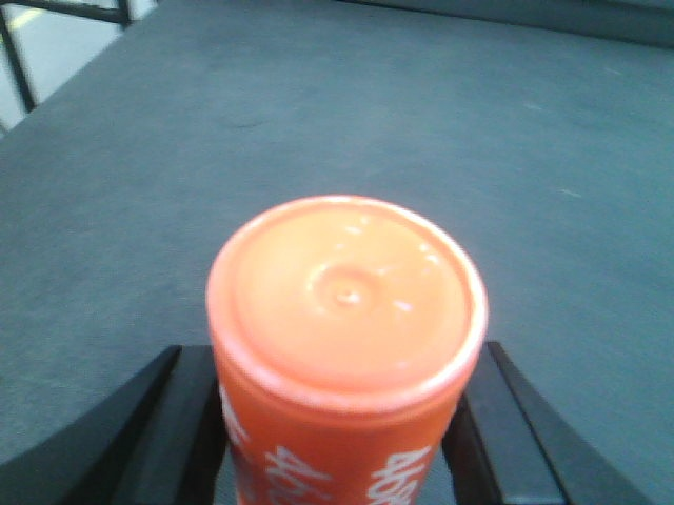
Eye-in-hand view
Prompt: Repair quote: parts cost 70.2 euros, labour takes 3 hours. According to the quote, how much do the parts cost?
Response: 70.2 euros

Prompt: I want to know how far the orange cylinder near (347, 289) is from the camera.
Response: roughly 0.087 m

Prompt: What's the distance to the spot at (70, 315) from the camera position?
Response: roughly 0.276 m

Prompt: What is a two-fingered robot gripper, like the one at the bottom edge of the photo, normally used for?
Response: It is normally used for grasping, holding and moving objects.

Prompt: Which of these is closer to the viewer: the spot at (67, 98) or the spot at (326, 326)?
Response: the spot at (326, 326)

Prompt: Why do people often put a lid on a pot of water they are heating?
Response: A lid traps heat so the water boils faster.

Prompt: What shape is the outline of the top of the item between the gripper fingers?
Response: Round

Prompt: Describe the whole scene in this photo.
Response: A glossy orange object with white lettering on its side stands upright near the bottom of the view, between dark gripper fingers. Behind it is a broad, dark blue-grey surface with a few faint marks. Part of a black frame and a paler area show in the top left corner.

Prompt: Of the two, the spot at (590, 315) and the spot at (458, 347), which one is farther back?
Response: the spot at (590, 315)

